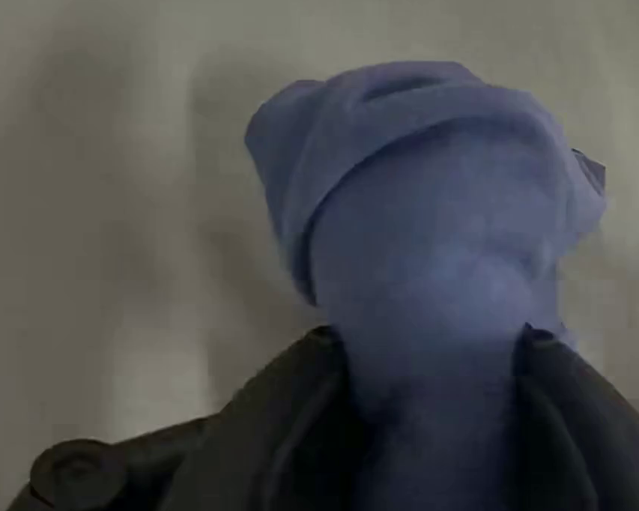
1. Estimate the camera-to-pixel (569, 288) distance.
0.256 m.
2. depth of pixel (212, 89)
0.166 m.
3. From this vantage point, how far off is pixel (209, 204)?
0.161 m.
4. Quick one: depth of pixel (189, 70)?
0.162 m.
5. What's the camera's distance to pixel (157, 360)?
0.144 m.
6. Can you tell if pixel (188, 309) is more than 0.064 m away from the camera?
Yes.
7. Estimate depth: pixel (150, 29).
0.156 m.
